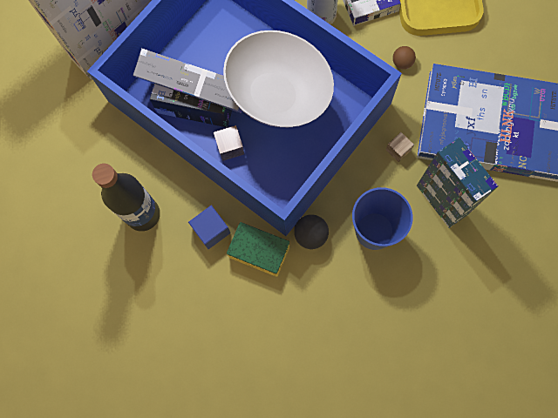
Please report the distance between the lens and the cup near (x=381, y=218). 109.1 cm.
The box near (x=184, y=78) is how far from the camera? 106.4 cm.
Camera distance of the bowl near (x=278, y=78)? 106.9 cm.
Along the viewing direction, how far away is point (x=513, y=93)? 110.9 cm.
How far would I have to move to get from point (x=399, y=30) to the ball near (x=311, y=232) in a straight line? 41.9 cm.
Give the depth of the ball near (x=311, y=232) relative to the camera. 103.5 cm.
